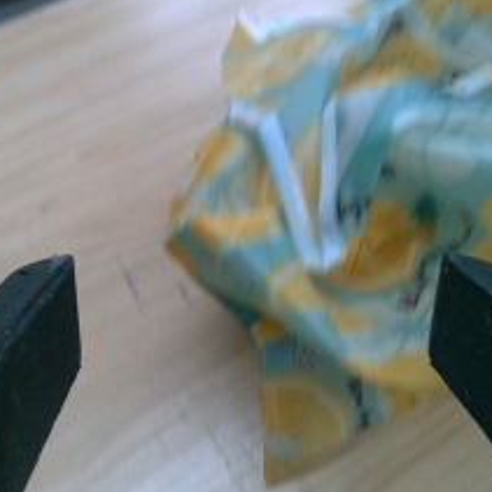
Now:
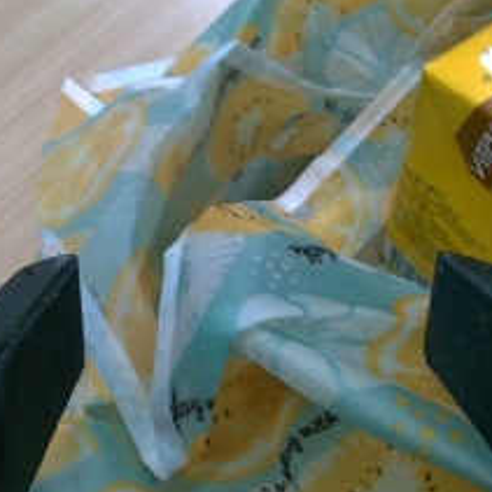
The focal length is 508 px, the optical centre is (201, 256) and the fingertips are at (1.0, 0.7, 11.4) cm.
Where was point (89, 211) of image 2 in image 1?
[283, 87]
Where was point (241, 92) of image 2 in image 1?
[394, 41]
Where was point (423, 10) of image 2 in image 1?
out of view
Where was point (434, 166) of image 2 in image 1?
out of view
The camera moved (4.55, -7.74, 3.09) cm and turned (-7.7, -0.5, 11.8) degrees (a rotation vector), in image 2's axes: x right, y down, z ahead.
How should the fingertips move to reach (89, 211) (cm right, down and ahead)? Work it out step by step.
Same point in image 1: (283, 87)
Lens distortion: small
With the camera's turn undone = (283, 87) rotated by (7.7, 0.5, -11.8) degrees = (247, -8)
Disparity in y = -8 - 211 = -219 px
Pixels from centre = -8 - 256 = -264 px
Depth = (focal length * move down - pixels from centre * move ahead) / disparity = (508 * (-7.74) - (-264) * 3.09) / (-219) = (-3931.92 - (-815.76)) / (-219) = -3116.16 / (-219) = 14.2 cm
Right of the camera = (x - centre x) * depth / focal length = (89 - 201) * 14.2 / 508 = -3.1 cm
Down from the camera = (y - centre y) * depth / focal length = (211 - 256) * 14.2 / 508 = -1.3 cm
From the fingertips = (right, down, depth) - fingertips = (-3.1, -1.3, 14.2) - (1.0, 0.7, 11.4) = (-4.1, -2.0, 2.8) cm
Between the fingers? no
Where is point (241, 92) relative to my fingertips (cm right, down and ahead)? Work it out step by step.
Same point in image 1: (394, 41)
Lens distortion: small
With the camera's turn undone = (394, 41) rotated by (7.7, 0.5, -11.8) degrees = (355, -85)
Disparity in y = -85 - 92 = -177 px
Pixels from centre = -85 - 256 = -341 px
Depth = (focal length * move down - pixels from centre * move ahead) / disparity = (508 * (-7.74) - (-341) * 3.09) / (-177) = (-3931.92 - (-1053.69)) / (-177) = -2878.23 / (-177) = 16.3 cm
Right of the camera = (x - centre x) * depth / focal length = (241 - 201) * 16.3 / 508 = 1.3 cm
Down from the camera = (y - centre y) * depth / focal length = (92 - 256) * 16.3 / 508 = -5.3 cm
From the fingertips = (right, down, depth) - fingertips = (1.3, -5.3, 16.3) - (1.0, 0.7, 11.4) = (0.3, -6.0, 4.9) cm
Between the fingers? no
